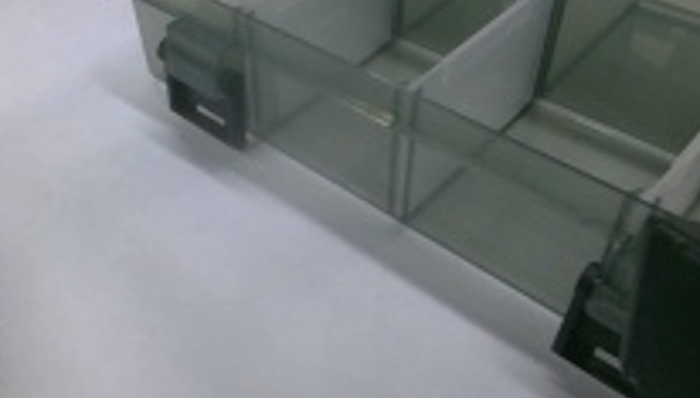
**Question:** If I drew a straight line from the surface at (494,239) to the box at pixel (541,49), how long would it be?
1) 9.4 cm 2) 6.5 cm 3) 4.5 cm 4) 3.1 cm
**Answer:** 2

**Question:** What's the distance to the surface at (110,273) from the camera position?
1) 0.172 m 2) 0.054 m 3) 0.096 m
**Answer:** 1

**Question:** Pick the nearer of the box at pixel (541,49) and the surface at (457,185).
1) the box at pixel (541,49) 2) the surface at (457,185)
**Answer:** 2

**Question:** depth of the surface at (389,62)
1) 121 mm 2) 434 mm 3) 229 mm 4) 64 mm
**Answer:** 3

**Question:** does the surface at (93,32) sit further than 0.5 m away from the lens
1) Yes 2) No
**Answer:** 2

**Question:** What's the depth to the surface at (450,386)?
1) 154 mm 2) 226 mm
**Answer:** 1

